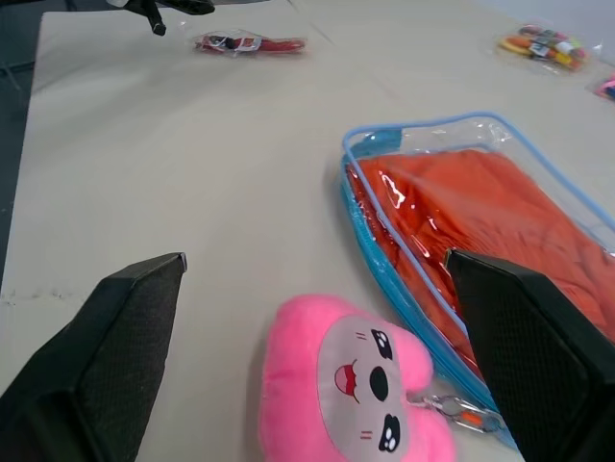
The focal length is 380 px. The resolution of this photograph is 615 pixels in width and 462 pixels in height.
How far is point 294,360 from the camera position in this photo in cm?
16.1

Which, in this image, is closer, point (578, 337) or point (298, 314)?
point (578, 337)

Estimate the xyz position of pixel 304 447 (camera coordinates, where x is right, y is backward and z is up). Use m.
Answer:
(0.001, -0.143, -0.081)

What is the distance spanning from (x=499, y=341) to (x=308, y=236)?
0.214m

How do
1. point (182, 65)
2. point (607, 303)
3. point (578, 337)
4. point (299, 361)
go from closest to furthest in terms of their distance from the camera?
point (578, 337) → point (299, 361) → point (607, 303) → point (182, 65)

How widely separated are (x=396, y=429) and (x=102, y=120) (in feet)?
1.194

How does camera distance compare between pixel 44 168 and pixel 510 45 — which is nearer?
pixel 44 168

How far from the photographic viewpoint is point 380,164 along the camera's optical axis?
0.984 ft

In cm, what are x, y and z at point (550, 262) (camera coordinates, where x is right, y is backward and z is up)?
(17.0, -25.6, -2.0)

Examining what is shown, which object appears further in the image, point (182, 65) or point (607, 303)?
point (182, 65)

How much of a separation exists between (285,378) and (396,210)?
158mm

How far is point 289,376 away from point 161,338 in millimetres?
85

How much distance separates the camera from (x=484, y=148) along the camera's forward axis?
38.7 centimetres

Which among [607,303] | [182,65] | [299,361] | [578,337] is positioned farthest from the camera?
[182,65]

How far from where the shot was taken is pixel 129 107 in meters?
0.380

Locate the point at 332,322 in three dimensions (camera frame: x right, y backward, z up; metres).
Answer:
(0.014, -0.172, -0.041)

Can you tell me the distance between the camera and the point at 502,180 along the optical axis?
0.308 m

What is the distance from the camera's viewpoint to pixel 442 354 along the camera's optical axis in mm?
205

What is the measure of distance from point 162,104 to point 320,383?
1.116 ft

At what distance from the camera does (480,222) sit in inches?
10.60

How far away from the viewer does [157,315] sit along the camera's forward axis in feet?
0.271

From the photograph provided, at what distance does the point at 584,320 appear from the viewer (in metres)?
0.064

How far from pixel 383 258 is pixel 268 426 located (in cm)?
12.8
